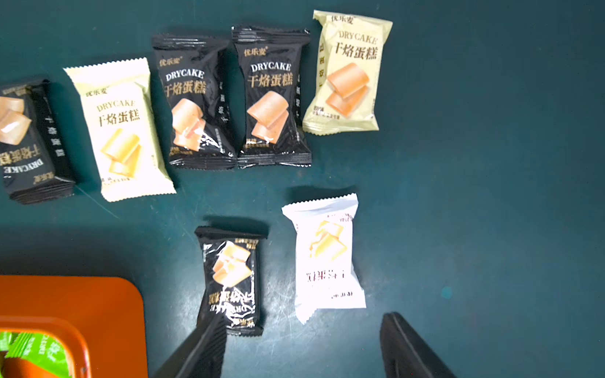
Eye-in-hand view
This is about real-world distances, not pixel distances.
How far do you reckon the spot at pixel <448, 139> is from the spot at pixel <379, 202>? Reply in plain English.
I'd say 70 millimetres.
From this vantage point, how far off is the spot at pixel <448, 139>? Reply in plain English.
It's 200 millimetres away.
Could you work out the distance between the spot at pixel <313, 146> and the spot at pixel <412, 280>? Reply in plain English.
About 133 millimetres.
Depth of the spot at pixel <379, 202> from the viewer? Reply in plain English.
202 millimetres.
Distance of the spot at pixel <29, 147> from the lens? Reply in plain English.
It's 175 millimetres away.
